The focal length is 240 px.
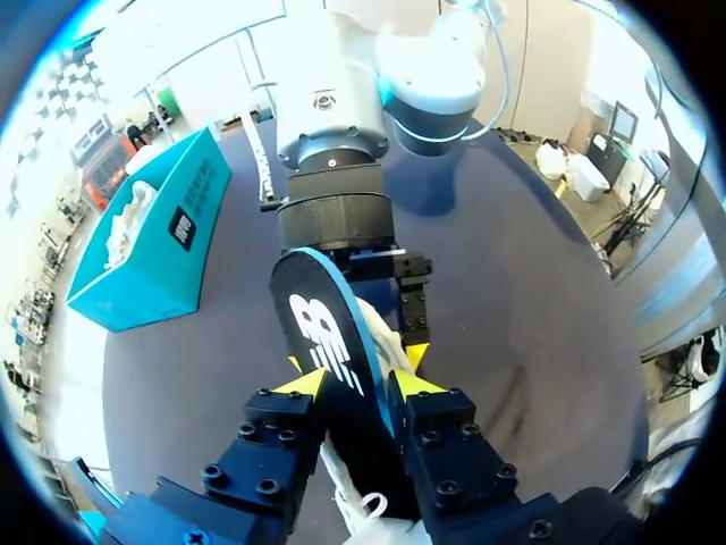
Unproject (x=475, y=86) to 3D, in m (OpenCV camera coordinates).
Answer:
(0.106, -0.177, 0.149)

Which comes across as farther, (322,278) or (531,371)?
(531,371)

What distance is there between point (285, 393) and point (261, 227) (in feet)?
1.06

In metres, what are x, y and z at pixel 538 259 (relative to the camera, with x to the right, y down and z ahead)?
(0.248, -0.026, 0.268)

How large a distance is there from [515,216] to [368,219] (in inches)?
12.36

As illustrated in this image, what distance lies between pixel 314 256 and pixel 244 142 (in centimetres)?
67.8

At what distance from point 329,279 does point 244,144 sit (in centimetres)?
66.9

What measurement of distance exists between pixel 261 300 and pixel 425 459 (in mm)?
276

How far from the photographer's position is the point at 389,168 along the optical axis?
393 mm

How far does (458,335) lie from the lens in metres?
0.24

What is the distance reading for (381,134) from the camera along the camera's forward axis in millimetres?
160

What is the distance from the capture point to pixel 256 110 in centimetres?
126.2

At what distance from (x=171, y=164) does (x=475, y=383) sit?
0.71 m

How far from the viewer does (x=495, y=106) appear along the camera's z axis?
1.50 metres

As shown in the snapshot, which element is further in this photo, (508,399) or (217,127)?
(217,127)

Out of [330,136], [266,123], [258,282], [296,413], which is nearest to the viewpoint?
[296,413]

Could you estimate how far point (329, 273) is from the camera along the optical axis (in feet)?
0.34

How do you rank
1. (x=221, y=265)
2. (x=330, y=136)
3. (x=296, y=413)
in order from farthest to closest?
(x=221, y=265), (x=330, y=136), (x=296, y=413)

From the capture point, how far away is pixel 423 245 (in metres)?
0.30

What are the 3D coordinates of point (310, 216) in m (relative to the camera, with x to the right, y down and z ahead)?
(-0.025, -0.031, 0.114)

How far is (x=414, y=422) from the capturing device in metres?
0.07

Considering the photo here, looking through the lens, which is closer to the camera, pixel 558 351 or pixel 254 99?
pixel 558 351

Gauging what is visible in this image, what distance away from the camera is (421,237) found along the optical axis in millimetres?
306
